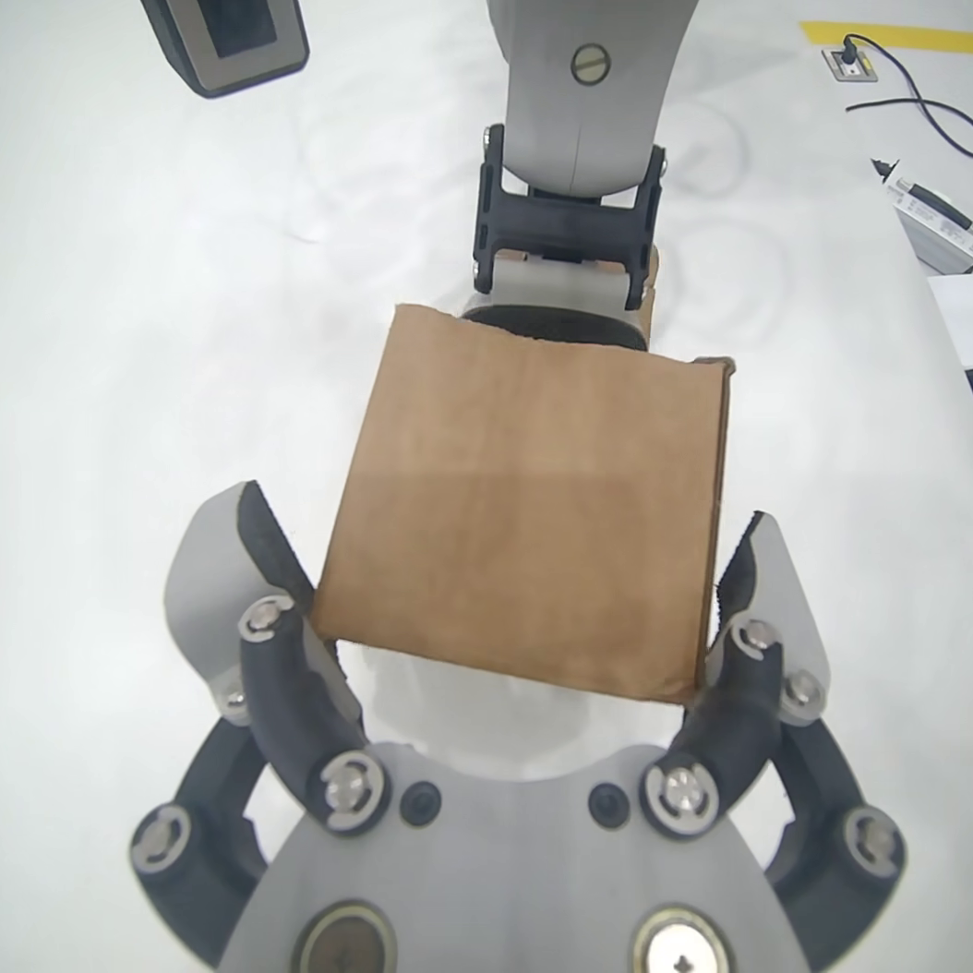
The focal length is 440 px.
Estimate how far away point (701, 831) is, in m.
0.054
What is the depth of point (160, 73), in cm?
23.7
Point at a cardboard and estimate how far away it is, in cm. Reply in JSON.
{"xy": [528, 517], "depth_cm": 9.4}
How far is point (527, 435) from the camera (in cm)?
9.7
